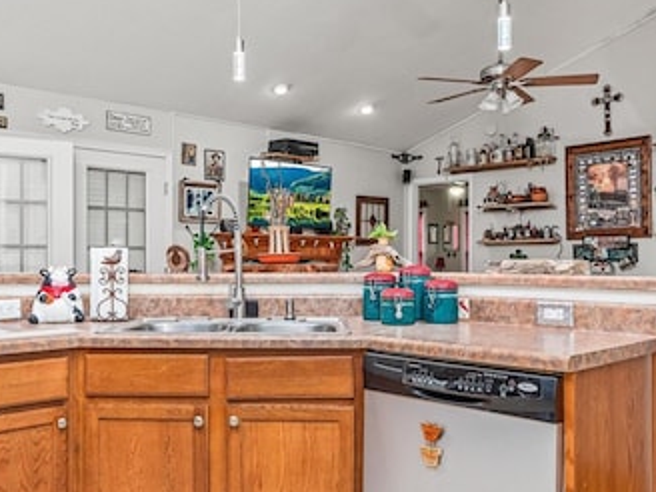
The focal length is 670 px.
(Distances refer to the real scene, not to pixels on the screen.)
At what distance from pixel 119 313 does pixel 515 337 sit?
1.41 metres

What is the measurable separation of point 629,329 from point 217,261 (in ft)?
11.7

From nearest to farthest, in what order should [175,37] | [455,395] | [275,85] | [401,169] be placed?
[455,395] → [175,37] → [275,85] → [401,169]

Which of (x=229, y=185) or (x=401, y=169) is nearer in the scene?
(x=229, y=185)

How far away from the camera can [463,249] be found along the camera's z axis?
8.89 meters

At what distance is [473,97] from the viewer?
7.18 m

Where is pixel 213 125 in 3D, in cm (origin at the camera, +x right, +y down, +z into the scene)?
(-106, -111, 611)

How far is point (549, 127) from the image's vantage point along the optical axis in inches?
278

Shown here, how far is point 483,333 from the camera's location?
2106 millimetres

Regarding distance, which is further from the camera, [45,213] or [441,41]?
[441,41]

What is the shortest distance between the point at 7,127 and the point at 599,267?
5.25 meters

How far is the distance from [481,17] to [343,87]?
1326 mm

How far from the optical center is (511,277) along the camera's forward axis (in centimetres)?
239

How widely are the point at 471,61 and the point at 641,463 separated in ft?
16.4

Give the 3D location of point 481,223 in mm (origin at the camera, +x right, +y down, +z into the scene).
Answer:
(1678, -256, 7548)

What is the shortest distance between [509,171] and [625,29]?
174 centimetres

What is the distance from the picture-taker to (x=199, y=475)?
2.06 m

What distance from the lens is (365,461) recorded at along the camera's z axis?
2024mm

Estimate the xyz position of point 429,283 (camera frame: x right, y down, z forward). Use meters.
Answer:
(0.36, 0.13, 2.44)

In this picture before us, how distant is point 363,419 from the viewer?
205cm

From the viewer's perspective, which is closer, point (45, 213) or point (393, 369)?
point (393, 369)

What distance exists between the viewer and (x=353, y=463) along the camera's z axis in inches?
80.9

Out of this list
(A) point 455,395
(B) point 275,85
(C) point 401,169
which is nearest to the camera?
(A) point 455,395
